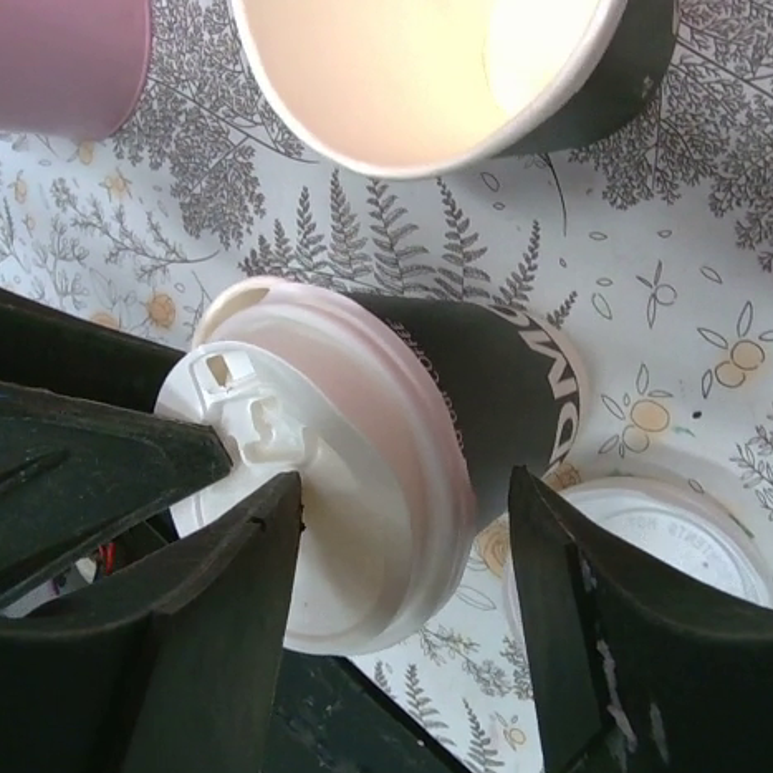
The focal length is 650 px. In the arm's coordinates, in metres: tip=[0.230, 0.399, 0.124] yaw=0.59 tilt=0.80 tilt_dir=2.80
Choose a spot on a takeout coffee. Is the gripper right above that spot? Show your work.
Takeout coffee: pixel (345, 447)
Spot straight below the gripper: (405, 488)
Offset right in the picture ≈ -0.006 m
Offset up in the picture ≈ 0.012 m
Picture right, in the arm's axes = (cos(yaw), sin(yaw)) = (cos(0.59), sin(0.59)) = (0.831, 0.556)
Picture up, in the arm's axes = (-sin(yaw), cos(yaw)) = (-0.556, 0.831)
Move = offset right · picture right + offset up · picture up = -0.006 · (0.831, 0.556) + 0.012 · (-0.556, 0.831) = (-0.012, 0.007) m
Goal = tip + move = (0.230, 0.399) + (-0.012, 0.007) = (0.218, 0.406) m
Length of the move = √((-0.012)² + 0.007²) = 0.014 m
Lined up (within 0.02 m)? 0.014 < 0.02, so yes
